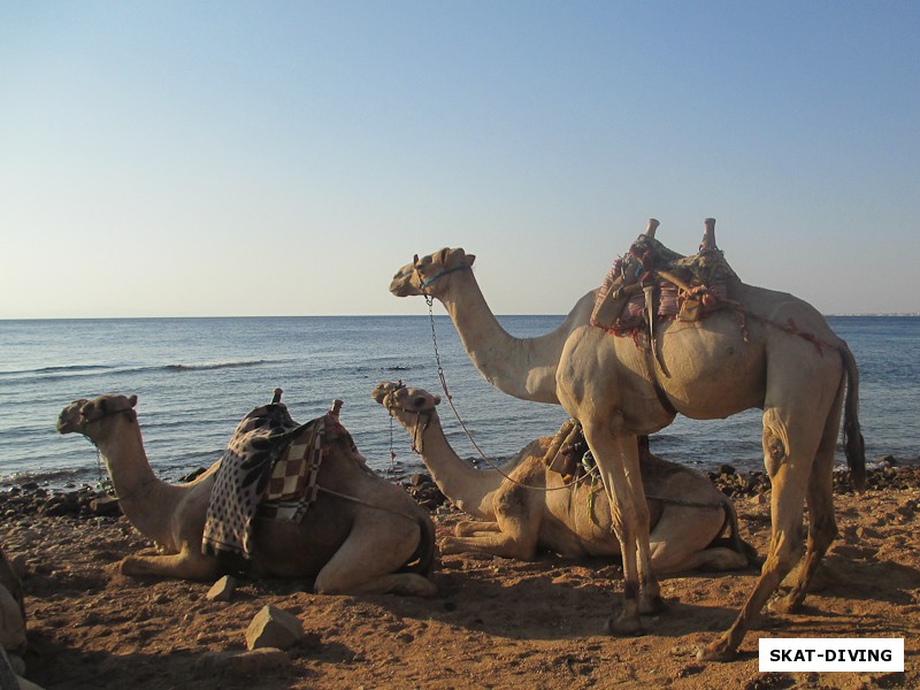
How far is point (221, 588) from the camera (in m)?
6.545
